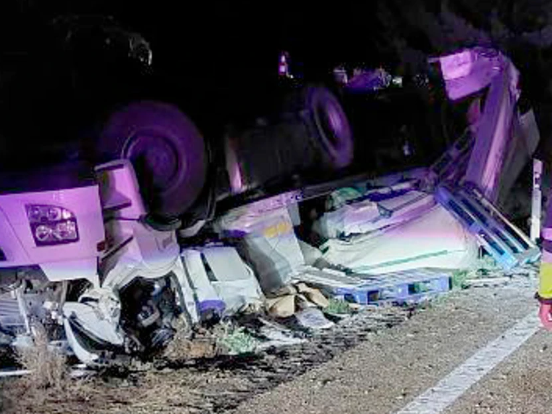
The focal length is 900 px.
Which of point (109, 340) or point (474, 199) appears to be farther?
point (474, 199)

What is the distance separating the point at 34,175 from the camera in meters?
5.93

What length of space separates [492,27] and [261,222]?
10901mm

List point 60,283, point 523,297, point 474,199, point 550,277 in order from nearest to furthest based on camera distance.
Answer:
point 550,277, point 60,283, point 523,297, point 474,199

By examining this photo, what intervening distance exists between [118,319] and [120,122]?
1425 mm

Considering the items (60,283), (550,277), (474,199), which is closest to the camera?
(550,277)

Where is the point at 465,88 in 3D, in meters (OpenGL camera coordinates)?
(2.00, 1.25, -9.41)

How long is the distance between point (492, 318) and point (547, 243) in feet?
10.5

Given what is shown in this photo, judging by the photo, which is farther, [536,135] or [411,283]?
[536,135]

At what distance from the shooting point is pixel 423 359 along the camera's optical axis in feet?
18.4

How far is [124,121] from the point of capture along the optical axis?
651 cm

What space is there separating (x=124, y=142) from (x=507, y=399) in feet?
10.6

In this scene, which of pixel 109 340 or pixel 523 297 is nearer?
pixel 109 340

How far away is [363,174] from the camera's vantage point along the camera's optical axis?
9.01 m

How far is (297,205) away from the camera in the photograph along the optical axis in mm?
7782

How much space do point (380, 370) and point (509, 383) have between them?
799 millimetres

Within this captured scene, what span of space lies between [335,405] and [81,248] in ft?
6.46

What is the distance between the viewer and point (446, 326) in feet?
20.9

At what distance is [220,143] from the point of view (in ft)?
24.0

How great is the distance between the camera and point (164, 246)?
20.8ft

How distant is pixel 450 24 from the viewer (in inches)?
650

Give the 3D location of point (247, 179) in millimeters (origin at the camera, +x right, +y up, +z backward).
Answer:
(-233, 225, -7553)

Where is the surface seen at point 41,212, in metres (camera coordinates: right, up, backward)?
(-1.47, -0.04, -5.76)
